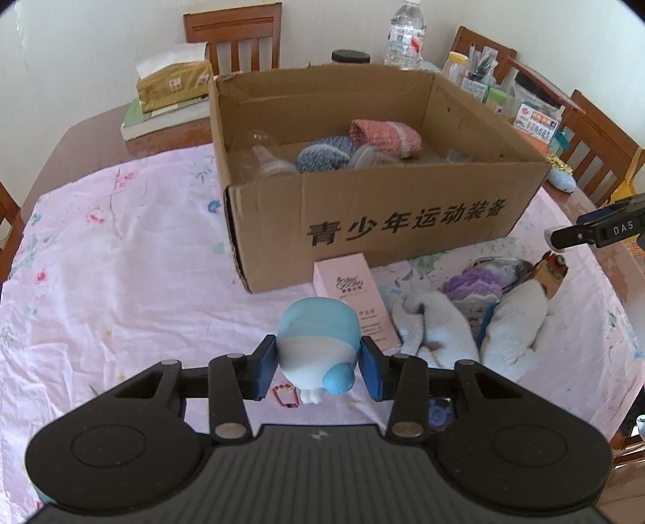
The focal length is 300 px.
[request] Starting at the camera, which would the arm touch after the shorter straight move, the pink knitted sock roll or the rounded blue-and-white plastic figure toy?
[reply] The rounded blue-and-white plastic figure toy.
[request] Raising the minimum range of a depth filter until one of the rounded blue-and-white plastic figure toy or the pink knitted sock roll is dropped, which goes first?
[reply] The rounded blue-and-white plastic figure toy.
